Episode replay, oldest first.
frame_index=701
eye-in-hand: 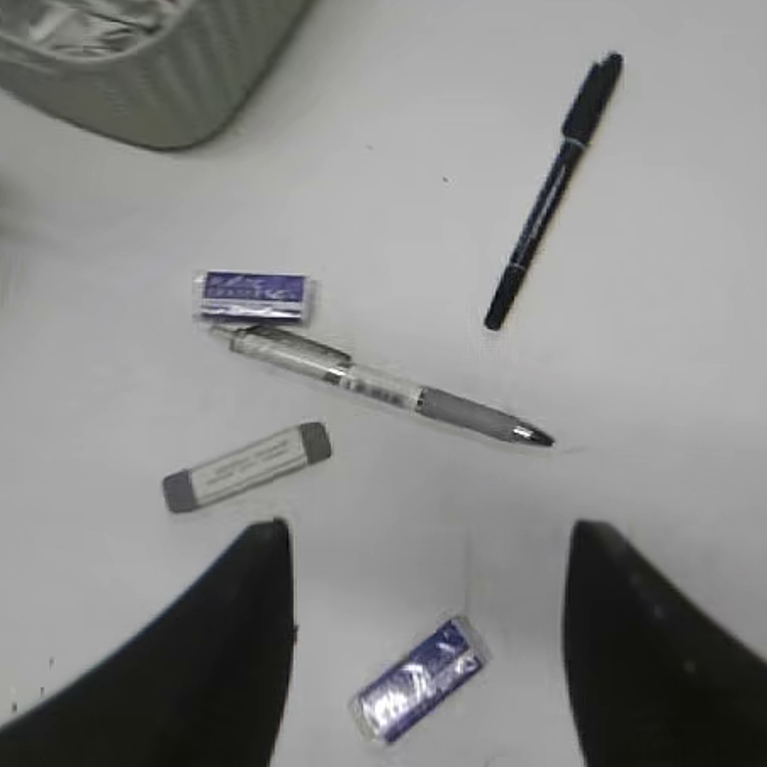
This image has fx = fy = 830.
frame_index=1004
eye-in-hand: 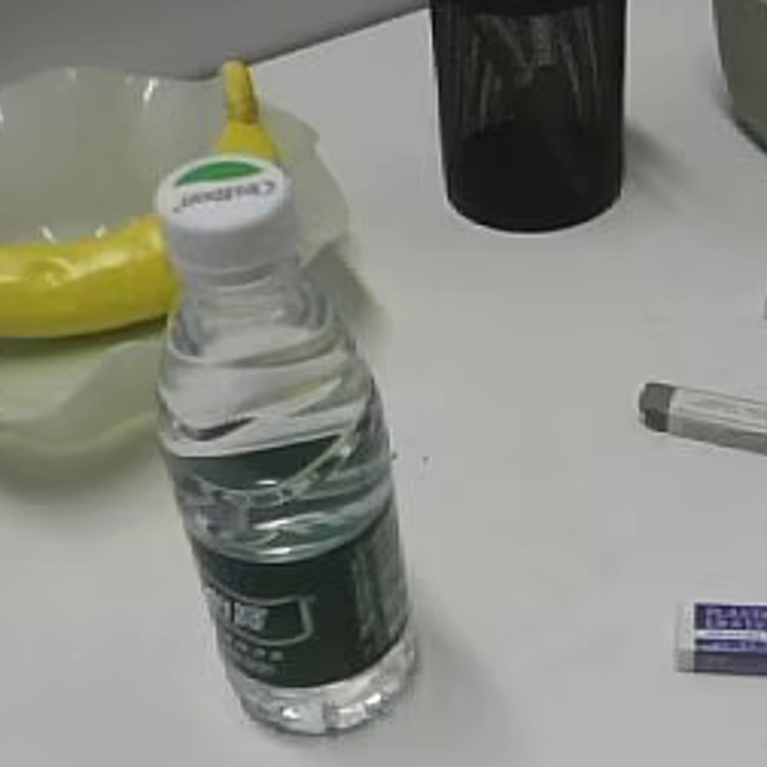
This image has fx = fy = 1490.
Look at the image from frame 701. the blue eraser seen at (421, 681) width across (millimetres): 20
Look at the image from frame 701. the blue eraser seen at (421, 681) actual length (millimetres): 55
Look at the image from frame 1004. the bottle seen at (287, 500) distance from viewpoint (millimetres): 363
